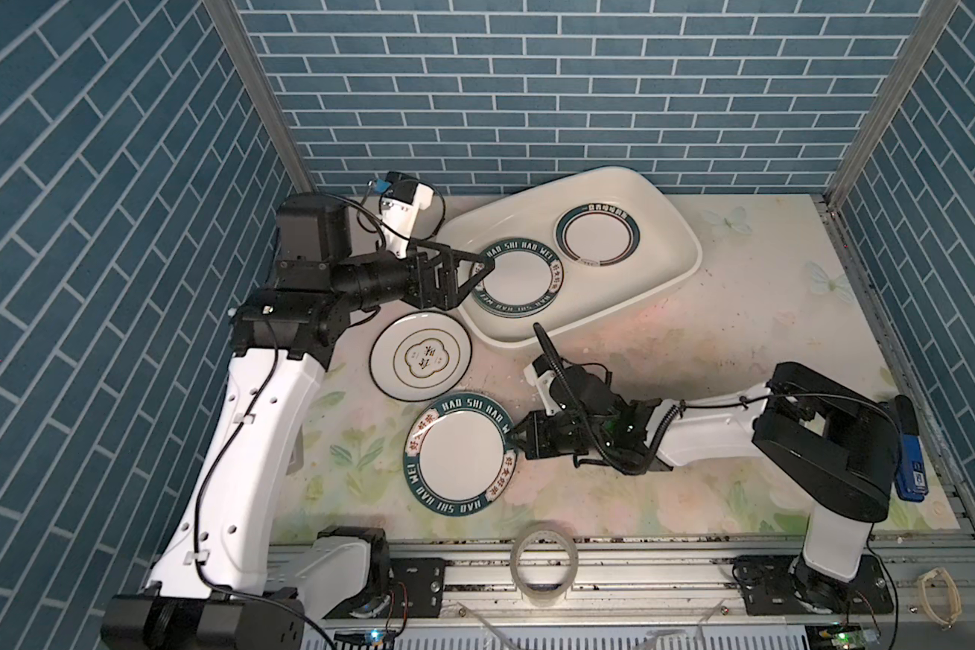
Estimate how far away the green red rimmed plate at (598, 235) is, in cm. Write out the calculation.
Opposite edges: (555, 235), (641, 235)
True size ≈ 18.1 cm
Size in pixels = 641 - 555 = 86 px
Focal length ≈ 550 px
Depth = focal length * true size / size in pixels = 550 * 18.1 / 86 = 115.8 cm
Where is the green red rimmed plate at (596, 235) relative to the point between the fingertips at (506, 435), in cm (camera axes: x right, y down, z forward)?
16.3, -31.8, 31.0
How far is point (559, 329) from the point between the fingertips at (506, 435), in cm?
18.8
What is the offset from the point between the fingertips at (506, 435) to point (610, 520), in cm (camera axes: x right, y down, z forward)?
15.7, 11.0, -4.1
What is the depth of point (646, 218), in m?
1.17
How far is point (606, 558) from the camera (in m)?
0.79
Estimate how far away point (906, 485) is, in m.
0.83
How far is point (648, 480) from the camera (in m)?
0.85
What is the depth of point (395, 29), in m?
0.96
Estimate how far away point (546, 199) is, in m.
1.13
